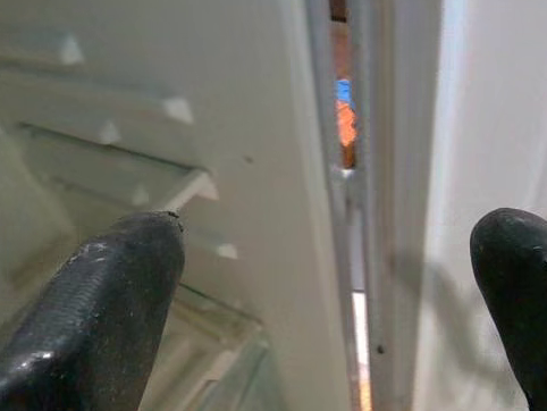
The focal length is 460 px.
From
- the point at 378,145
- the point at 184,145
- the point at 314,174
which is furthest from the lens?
the point at 184,145

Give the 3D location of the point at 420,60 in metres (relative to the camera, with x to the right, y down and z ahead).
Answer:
(0.065, -0.064, 0.198)

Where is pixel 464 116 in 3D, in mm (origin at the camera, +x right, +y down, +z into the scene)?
(88, -41, 206)

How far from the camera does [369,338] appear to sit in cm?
37.2

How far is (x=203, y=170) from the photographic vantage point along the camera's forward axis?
1.052ft

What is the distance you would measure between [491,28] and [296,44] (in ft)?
0.287

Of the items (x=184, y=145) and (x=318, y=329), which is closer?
(x=184, y=145)

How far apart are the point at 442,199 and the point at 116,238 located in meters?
0.204

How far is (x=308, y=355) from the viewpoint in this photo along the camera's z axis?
432 mm

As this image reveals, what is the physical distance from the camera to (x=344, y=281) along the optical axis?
1.107 feet

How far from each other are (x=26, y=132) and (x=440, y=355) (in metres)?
0.398

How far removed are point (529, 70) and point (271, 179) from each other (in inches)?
6.22

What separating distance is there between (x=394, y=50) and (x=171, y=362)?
320mm

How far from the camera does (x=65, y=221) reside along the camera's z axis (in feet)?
1.687

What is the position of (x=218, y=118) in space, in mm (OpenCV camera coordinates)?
(-32, -52, 279)

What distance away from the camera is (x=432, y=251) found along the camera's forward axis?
0.898 ft

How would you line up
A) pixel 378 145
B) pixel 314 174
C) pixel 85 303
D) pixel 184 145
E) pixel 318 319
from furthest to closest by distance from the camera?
pixel 318 319 → pixel 184 145 → pixel 314 174 → pixel 378 145 → pixel 85 303

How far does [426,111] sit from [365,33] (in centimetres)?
4.7

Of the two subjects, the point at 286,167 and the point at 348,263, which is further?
the point at 348,263

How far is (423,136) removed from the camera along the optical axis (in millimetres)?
223

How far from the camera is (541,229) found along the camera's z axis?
7.9 centimetres

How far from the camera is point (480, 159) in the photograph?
0.223m

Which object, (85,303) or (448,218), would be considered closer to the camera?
(85,303)
